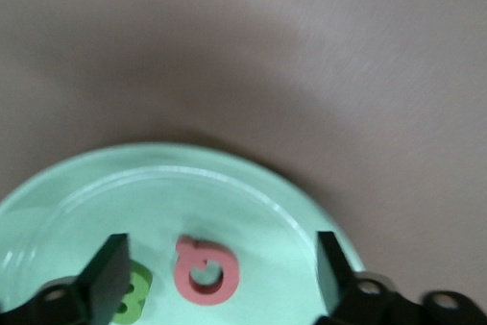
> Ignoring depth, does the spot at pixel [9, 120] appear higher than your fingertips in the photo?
Yes.
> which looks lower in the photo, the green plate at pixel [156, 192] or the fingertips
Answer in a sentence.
In the photo, the fingertips appear lower than the green plate at pixel [156, 192].
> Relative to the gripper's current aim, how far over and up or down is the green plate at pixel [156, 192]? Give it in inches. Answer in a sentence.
The gripper is lined up with the green plate once it moves 1.3 inches to the left and 0.7 inches up.
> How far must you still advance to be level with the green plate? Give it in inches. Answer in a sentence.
Depth-wise, along the approach, the green plate lies in front of the fingers by 0.7 inches.
